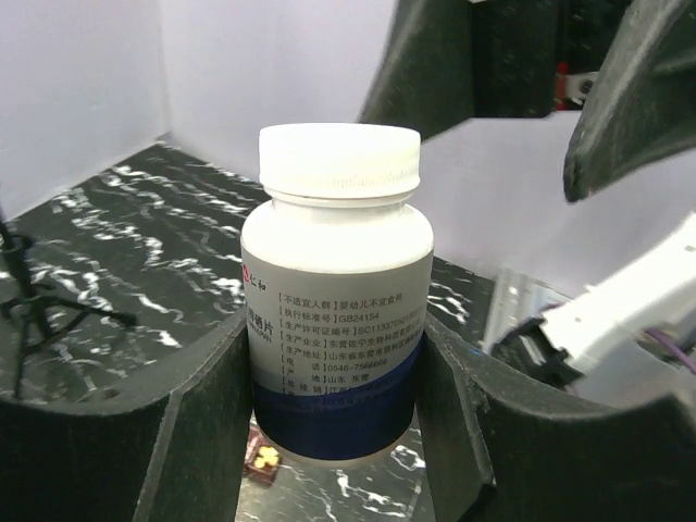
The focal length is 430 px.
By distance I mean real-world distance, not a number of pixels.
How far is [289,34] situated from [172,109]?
0.337m

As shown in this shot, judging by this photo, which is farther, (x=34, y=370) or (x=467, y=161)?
(x=467, y=161)

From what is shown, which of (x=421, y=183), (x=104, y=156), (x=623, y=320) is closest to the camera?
(x=623, y=320)

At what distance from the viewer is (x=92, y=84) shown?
2.323ft

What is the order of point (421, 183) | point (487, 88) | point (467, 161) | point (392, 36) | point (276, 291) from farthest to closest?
point (421, 183) → point (467, 161) → point (487, 88) → point (392, 36) → point (276, 291)

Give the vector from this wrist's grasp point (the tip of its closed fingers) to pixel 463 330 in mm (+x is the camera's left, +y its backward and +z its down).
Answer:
(-196, -519, 85)

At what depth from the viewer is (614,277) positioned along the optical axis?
442 mm

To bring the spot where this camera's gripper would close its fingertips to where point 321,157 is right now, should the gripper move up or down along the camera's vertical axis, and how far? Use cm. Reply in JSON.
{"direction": "up", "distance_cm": 4.0}

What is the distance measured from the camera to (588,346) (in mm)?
439

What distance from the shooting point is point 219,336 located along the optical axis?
0.111 meters

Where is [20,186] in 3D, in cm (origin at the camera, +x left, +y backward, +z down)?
(50.4, -66.3, -12.3)

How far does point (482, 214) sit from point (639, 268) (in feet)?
1.066

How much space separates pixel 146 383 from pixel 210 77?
83.5 centimetres

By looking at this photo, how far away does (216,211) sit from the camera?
0.766m

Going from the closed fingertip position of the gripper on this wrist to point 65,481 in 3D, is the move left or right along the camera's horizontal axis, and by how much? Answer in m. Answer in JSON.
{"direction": "left", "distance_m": 0.029}

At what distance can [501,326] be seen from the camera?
2.245 ft

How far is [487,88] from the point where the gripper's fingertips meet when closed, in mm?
127

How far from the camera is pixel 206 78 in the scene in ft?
2.632

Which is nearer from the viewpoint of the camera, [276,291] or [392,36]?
[276,291]

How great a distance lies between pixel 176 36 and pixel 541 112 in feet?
2.607

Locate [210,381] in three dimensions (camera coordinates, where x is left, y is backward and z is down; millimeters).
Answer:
(27, -90, 25)

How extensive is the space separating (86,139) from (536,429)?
0.866m

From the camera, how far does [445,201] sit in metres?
0.741

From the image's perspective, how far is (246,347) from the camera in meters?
0.121

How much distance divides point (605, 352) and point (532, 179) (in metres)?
0.313

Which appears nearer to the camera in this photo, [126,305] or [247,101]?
[126,305]

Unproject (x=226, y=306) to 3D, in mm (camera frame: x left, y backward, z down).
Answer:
(163, -614, 60)
